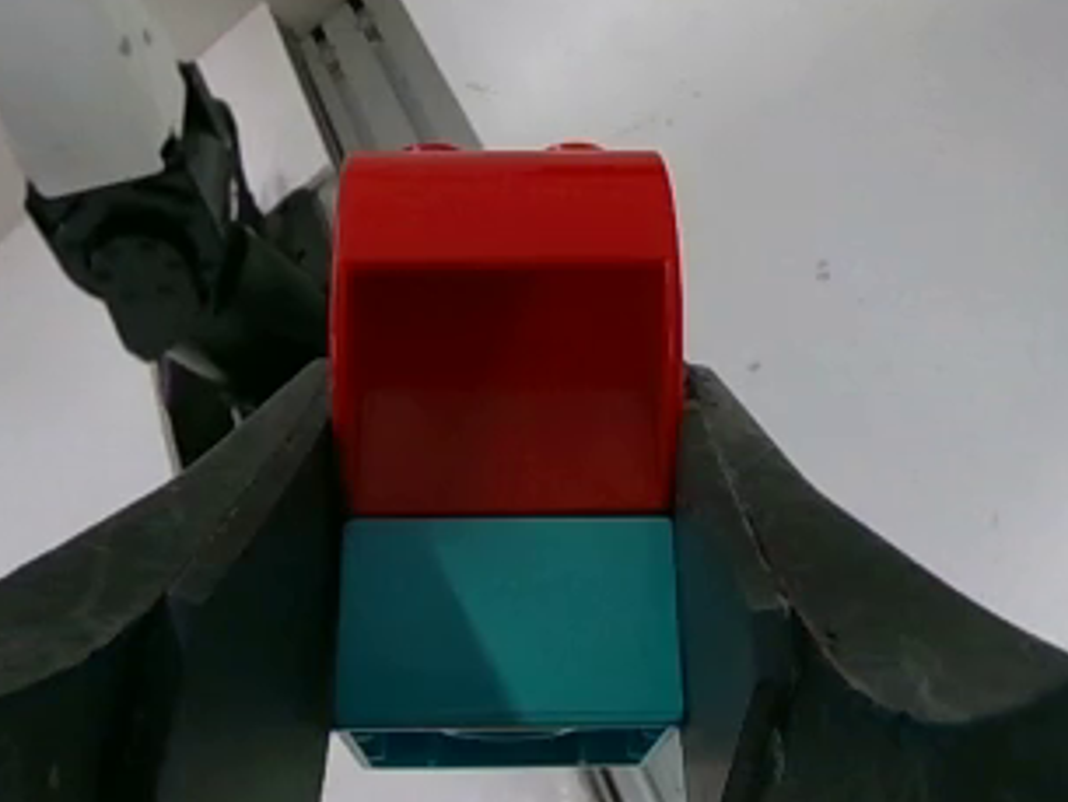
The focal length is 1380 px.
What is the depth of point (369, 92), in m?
0.73
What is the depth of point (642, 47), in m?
0.60
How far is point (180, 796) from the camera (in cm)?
7.7
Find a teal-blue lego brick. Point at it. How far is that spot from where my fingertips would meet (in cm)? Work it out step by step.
Where the fingertips would meet: at (512, 394), depth ≈ 14.9 cm
Teal-blue lego brick: at (502, 639), depth ≈ 12.2 cm
Forward = object depth - fingertip depth = 12.2 - 14.9 = -2.7 cm
Right of the fingertips ≈ 0.0 cm
Down from the fingertips ≈ 1.8 cm
Straight-line distance = sqrt(forward^2 + right^2 + down^2) = sqrt((-2.7)^2 + 0.0^2 + 1.8^2) = 3.2 cm
